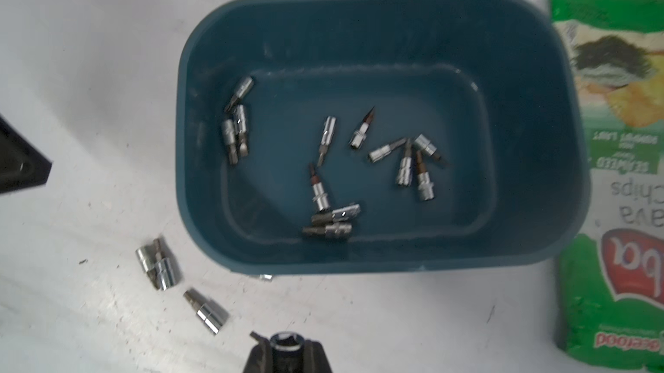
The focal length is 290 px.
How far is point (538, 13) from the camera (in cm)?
18.6
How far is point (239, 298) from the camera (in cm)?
22.2
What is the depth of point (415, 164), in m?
0.234
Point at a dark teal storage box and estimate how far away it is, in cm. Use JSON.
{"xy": [454, 58], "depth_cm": 24.2}
